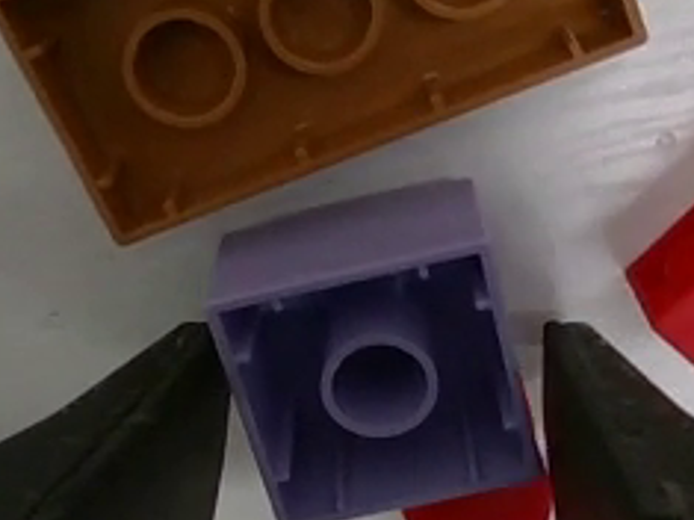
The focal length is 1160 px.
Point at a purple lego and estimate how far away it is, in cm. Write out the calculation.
Pixel: (358, 320)
Edges: (331, 208), (402, 507)
Size in pixels = √((402 - 331)² + (507 - 208)²) = 307 px
Actual size ≈ 3.6 cm
Depth = focal length · actual size / size in pixels = 1160 · 3.6 / 307 = 13.6 cm
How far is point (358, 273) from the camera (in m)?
0.123
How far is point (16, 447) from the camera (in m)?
0.100
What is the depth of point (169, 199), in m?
0.130
